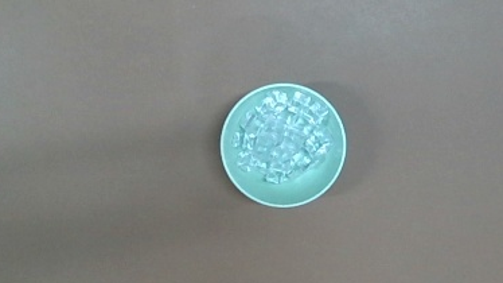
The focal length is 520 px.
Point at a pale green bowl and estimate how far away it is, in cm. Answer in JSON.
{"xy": [304, 187], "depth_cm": 58.2}
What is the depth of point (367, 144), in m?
0.613
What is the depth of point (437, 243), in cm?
63.3
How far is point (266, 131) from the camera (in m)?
0.584
